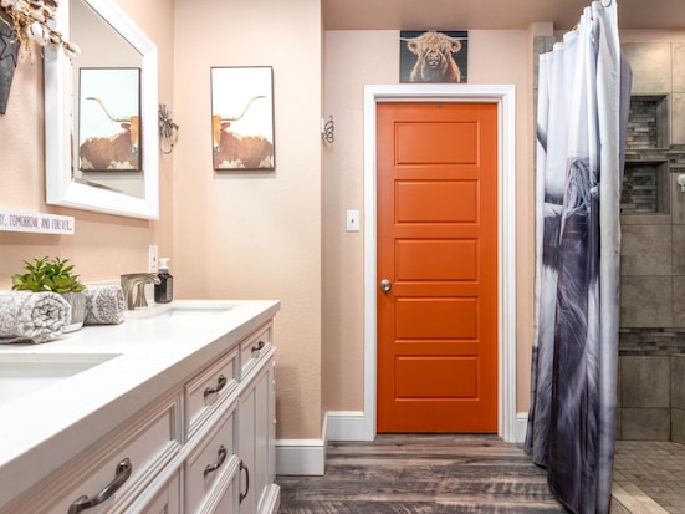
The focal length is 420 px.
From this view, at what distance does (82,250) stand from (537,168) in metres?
2.00

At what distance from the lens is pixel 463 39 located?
2.38m

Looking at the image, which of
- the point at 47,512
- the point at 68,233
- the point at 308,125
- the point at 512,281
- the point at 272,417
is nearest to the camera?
the point at 47,512

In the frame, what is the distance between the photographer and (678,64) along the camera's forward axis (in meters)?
2.32

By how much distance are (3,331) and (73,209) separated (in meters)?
0.55

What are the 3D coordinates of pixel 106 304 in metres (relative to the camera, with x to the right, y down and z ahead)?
(-0.63, 0.13, 1.14)

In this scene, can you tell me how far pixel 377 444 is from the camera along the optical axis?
7.65 ft

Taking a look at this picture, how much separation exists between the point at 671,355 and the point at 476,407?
1.10m

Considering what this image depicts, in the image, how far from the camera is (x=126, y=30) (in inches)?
60.4

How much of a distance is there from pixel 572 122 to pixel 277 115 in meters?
1.29

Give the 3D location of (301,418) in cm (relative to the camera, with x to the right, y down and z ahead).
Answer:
(-20, 78, 203)

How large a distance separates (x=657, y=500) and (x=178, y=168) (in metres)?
2.41

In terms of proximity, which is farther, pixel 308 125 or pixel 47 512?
pixel 308 125

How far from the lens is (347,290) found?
2426 millimetres

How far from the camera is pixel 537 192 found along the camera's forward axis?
7.13 feet

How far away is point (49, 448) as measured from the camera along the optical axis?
0.43 m

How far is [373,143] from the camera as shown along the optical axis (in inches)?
94.4

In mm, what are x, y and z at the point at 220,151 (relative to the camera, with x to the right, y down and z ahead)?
(-575, -499, 2013)

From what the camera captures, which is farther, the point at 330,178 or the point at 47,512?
the point at 330,178

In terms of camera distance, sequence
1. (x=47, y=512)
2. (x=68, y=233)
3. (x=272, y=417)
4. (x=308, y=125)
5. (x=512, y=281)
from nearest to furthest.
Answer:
(x=47, y=512), (x=68, y=233), (x=272, y=417), (x=308, y=125), (x=512, y=281)

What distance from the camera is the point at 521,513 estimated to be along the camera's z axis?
1.71m

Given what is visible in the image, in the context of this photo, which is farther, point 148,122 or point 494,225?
point 494,225

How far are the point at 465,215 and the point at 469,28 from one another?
105cm
